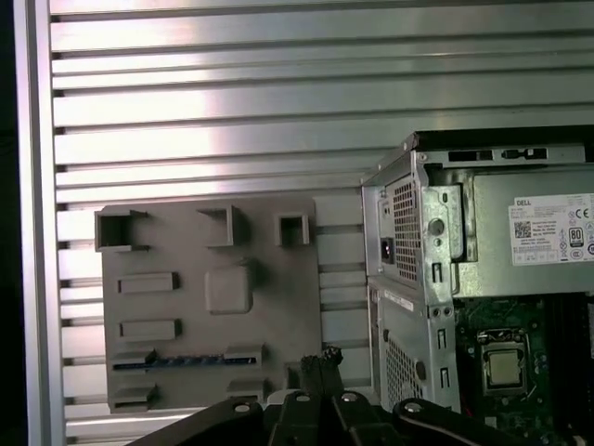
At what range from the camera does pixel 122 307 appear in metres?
0.369

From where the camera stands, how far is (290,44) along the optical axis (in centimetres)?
38.7

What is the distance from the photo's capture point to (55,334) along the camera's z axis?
1.226 feet

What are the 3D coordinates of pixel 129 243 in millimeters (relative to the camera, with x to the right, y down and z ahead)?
(-168, 16, 372)

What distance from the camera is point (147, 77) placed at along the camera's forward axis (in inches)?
15.12

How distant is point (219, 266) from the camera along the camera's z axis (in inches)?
14.62

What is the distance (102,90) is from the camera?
0.384 m

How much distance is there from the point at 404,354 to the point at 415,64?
29.8cm

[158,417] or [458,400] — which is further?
[158,417]

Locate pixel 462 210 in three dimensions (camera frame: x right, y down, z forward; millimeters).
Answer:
(99, -10, 216)

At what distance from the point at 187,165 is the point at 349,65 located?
7.87 inches

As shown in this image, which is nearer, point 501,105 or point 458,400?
point 458,400

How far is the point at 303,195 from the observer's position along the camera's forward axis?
382mm

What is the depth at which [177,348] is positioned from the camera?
36.9 centimetres

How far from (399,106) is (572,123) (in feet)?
0.621

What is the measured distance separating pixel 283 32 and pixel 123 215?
9.93 inches

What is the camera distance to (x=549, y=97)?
0.392 m

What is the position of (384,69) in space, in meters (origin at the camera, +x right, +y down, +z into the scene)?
(0.094, -0.168, 0.388)

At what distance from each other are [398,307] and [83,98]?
1.223 feet

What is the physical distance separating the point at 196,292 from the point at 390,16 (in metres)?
0.354

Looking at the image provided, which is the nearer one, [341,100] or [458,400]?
[458,400]
